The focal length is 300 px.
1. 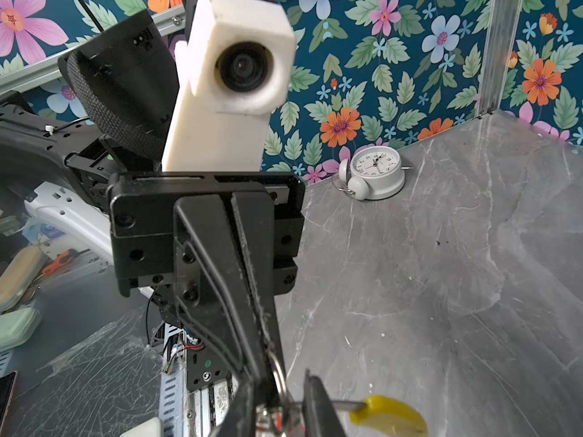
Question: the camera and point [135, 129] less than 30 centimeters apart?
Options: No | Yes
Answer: Yes

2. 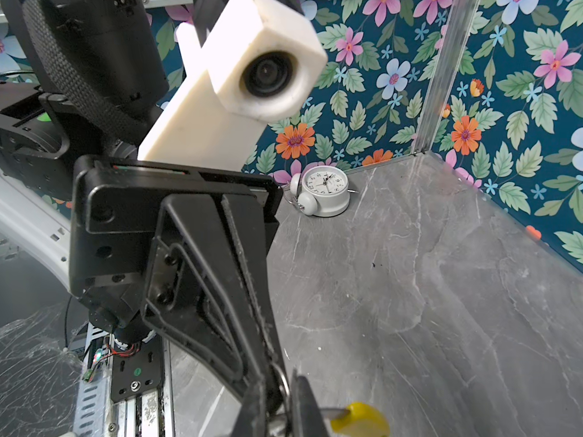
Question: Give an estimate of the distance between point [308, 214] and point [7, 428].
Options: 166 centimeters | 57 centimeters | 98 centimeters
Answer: 57 centimeters

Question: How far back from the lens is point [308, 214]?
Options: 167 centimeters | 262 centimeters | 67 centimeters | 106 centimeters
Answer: 67 centimeters

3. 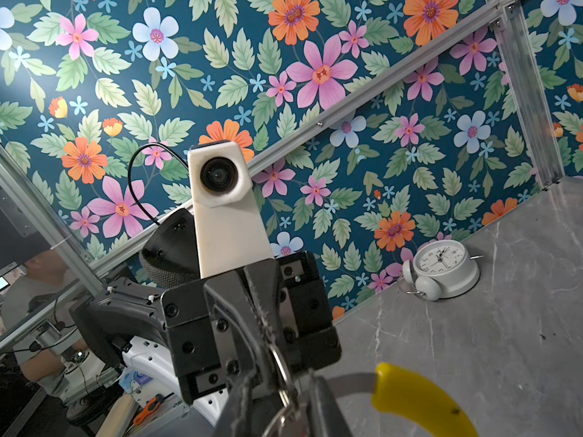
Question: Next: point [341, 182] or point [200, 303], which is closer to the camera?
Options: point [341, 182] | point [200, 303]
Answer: point [200, 303]

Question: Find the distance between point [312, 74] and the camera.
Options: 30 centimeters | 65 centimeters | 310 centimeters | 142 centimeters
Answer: 65 centimeters

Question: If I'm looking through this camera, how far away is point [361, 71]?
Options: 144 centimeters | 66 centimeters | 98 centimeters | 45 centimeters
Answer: 66 centimeters

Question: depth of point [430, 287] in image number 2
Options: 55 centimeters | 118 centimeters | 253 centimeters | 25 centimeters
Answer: 55 centimeters

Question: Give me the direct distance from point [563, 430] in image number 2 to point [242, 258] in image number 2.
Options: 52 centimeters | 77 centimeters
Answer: 52 centimeters

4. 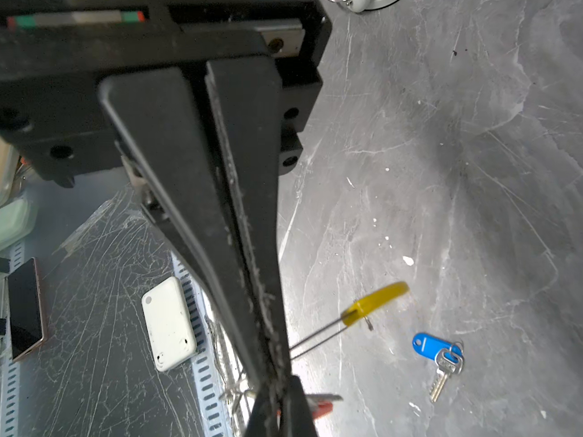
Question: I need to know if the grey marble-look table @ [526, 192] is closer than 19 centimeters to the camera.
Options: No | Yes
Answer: No

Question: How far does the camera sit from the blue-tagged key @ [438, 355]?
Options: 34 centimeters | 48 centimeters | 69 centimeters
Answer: 34 centimeters

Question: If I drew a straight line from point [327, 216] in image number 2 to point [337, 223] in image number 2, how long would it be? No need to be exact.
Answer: 3 centimeters

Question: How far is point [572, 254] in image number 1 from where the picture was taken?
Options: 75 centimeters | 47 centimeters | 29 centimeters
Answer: 47 centimeters

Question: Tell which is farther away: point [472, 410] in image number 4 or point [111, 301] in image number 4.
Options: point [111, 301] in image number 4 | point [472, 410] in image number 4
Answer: point [111, 301] in image number 4

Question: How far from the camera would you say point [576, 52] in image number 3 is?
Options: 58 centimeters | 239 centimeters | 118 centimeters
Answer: 58 centimeters

